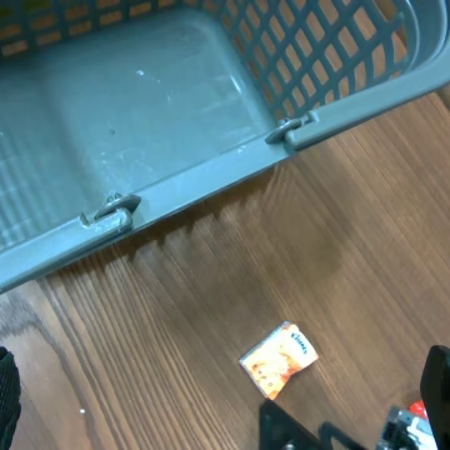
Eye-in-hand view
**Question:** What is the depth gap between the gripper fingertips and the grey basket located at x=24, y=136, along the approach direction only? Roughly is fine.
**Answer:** Estimated 36 centimetres.

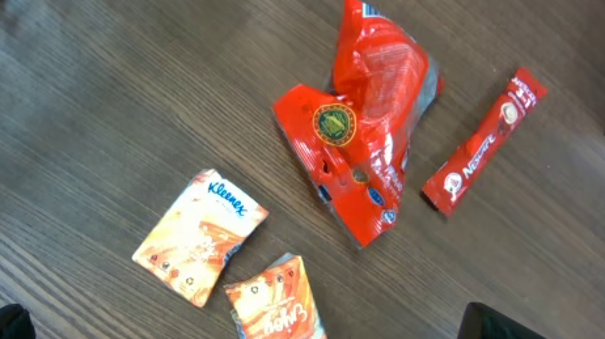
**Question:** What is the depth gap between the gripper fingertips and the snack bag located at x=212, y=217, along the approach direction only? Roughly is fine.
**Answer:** Estimated 15 centimetres.

